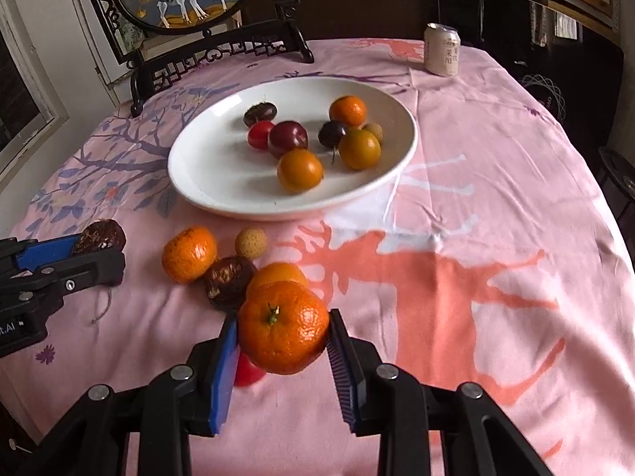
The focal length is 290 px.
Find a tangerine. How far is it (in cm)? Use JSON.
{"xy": [283, 320], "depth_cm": 10.1}
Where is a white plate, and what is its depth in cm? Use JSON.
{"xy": [215, 168], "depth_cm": 29.3}
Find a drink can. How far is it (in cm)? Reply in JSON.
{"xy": [441, 40], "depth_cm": 32.8}
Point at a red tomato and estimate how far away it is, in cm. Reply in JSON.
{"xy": [259, 130], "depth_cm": 28.1}
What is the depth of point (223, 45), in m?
0.497
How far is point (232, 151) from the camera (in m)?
0.308
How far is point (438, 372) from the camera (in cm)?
14.5
